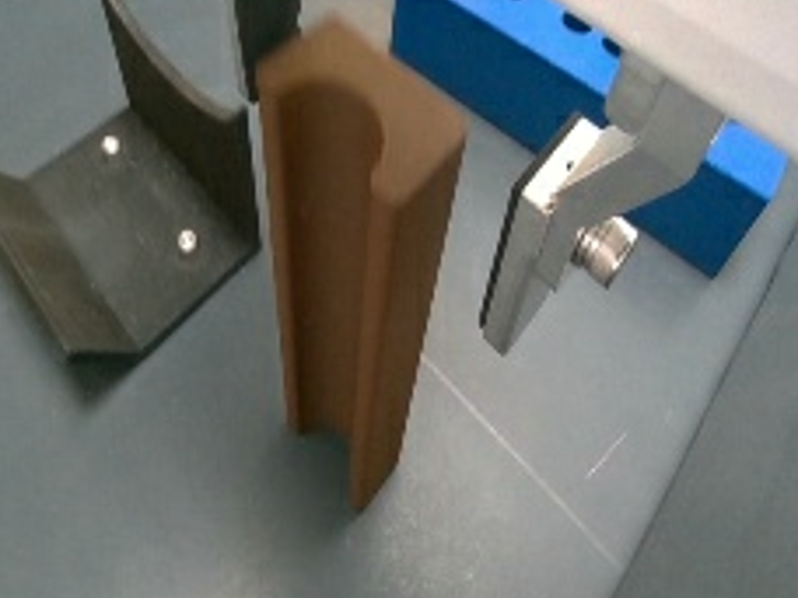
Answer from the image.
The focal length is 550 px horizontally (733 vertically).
Judging from the image, the long brown wooden arch bar is about 14.7 centimeters long.
